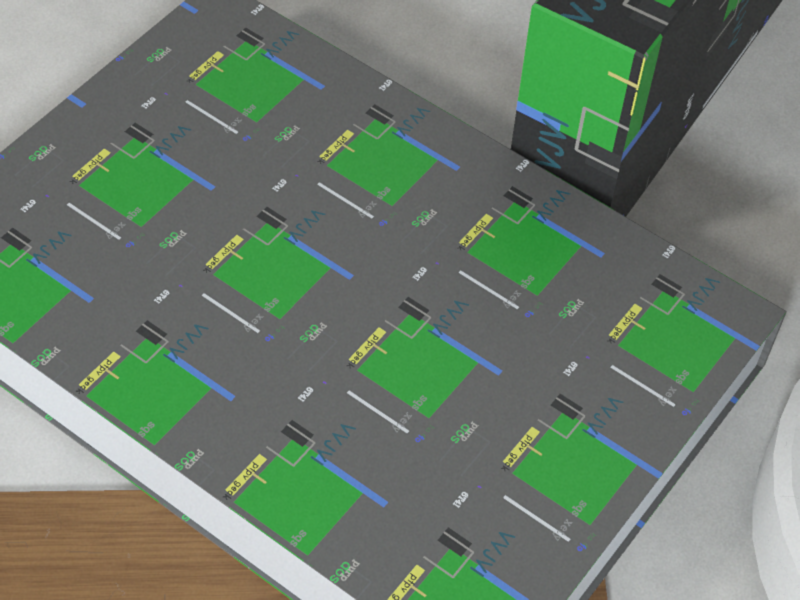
1. Please report the distance between the lens and point [554, 136].
Options: 278 mm | 500 mm | 155 mm
500 mm
2. How far from the camera would you say point [386, 385] is?
Options: 459 mm | 97 mm | 44 mm | 211 mm
459 mm
3. Quick one: point [280, 78] or point [213, 509], which is farther out from the camera?
Options: point [280, 78] | point [213, 509]
point [280, 78]
